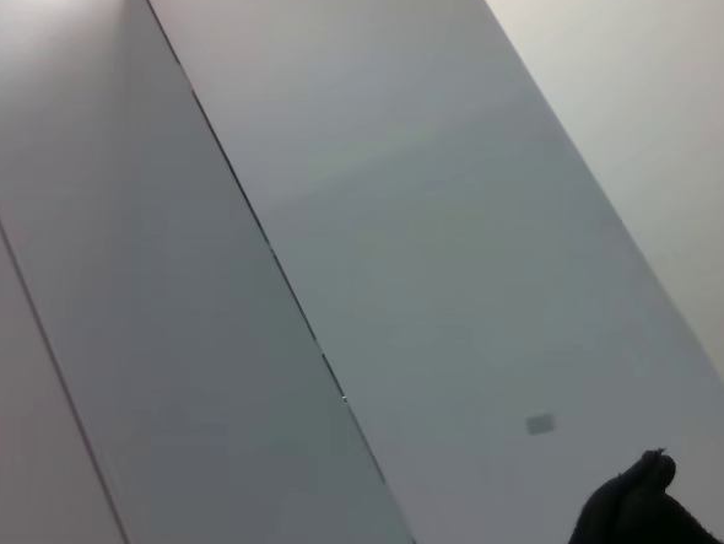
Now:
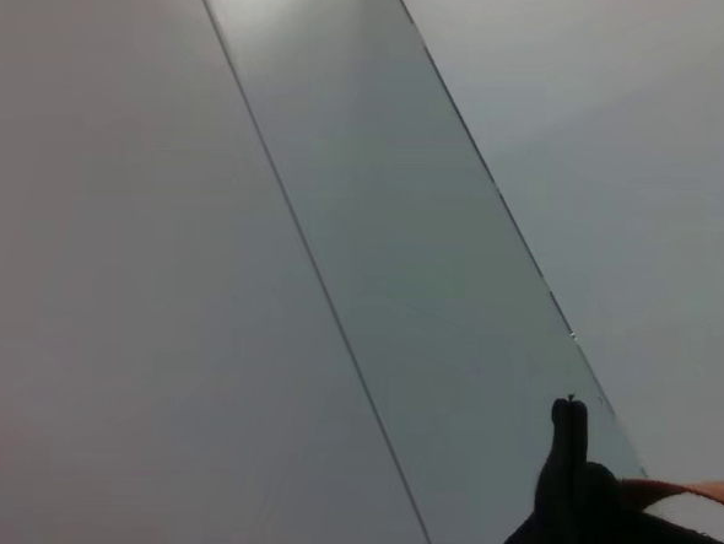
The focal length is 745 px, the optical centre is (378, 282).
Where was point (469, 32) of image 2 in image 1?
[241, 82]
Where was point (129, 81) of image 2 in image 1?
out of view
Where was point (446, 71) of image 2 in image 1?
[216, 120]
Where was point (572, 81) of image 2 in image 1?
[346, 142]
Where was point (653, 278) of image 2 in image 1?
[424, 342]
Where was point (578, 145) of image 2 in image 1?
[352, 206]
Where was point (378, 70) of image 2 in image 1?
[138, 110]
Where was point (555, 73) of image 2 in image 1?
[329, 132]
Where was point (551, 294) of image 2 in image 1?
[325, 359]
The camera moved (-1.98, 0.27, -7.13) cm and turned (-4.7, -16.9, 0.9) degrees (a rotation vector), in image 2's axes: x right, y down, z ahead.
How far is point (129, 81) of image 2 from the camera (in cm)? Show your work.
Same point in image 1: out of view, so can't triangulate
Depth ~ 65.8 cm
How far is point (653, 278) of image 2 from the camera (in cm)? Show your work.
Same point in image 1: (424, 342)
Lens distortion: small
Corrected for the turn = (424, 342) rotated by (4.7, 16.9, -0.9) degrees = (656, 280)
Parallax in x = 656 - 653 = 3 px, too small to triangulate
Depth ~ 94.7 cm
